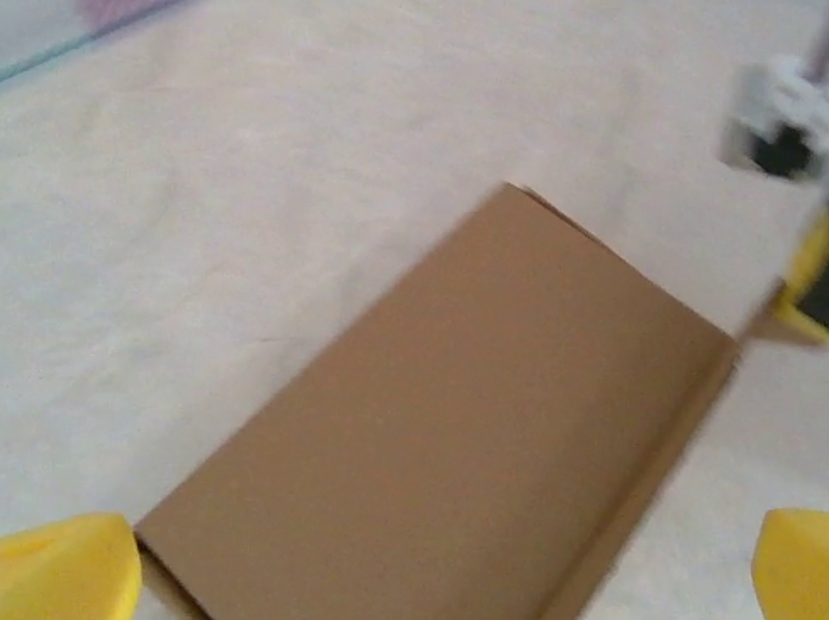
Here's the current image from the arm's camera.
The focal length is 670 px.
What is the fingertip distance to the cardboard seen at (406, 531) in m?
The separation between the fingertips and the cardboard seen at (406, 531) measures 0.216 m.
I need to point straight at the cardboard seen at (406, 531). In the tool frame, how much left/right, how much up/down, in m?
The alignment correction needed for the cardboard seen at (406, 531) in the tool frame is 0.015 m left and 0.152 m down.
